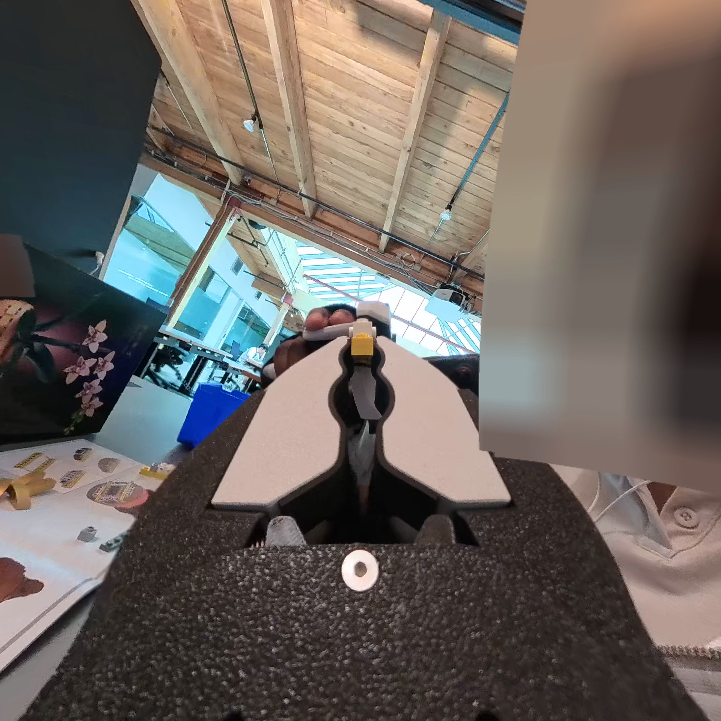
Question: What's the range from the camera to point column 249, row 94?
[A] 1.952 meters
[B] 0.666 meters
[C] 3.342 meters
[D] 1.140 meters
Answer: [C]

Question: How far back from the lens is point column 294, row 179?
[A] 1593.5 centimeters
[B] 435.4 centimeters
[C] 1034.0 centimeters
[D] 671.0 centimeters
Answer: [B]

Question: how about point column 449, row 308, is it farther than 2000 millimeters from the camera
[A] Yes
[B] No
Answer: [A]

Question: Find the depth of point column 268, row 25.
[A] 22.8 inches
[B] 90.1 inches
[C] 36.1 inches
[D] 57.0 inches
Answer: [B]

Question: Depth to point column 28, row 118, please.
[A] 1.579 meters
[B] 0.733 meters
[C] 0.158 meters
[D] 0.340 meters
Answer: [D]

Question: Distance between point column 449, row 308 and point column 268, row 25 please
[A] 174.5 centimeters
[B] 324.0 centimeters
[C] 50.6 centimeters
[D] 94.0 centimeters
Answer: [B]

